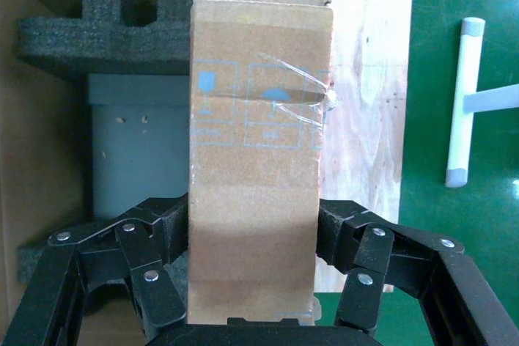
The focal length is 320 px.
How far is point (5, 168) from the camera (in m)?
0.347
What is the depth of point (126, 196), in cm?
46.3
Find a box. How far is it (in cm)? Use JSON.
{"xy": [264, 129], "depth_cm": 12.3}
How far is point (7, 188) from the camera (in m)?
0.351
